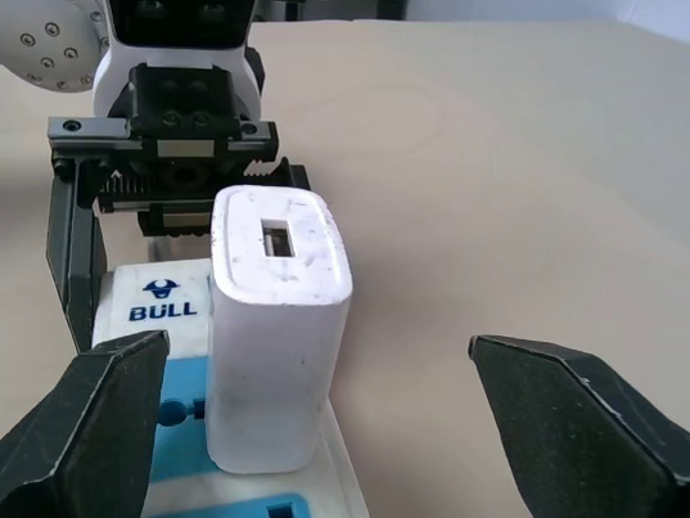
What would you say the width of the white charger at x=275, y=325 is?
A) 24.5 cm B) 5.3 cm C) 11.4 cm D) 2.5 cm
D)
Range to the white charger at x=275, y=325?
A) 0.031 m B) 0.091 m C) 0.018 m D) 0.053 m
B)
